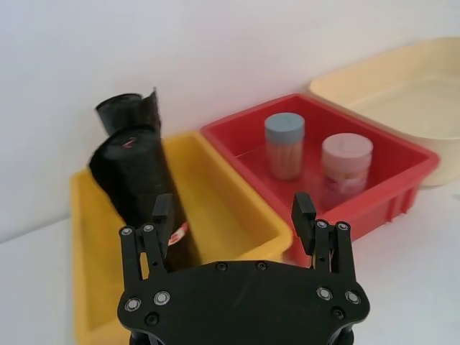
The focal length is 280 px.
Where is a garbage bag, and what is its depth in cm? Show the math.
Location: (137, 175)
Edges: (106, 193), (171, 176)
Span in the image = sqrt((171 - 106)^2 + (193 - 176)^2) = 67 px
Actual span: about 5.1 cm
Distance = focal length * actual span / span in the image = 280 * 5.1 / 67 = 21.3 cm
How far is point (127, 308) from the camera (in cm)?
10.5
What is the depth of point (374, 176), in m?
0.364
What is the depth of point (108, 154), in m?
0.205
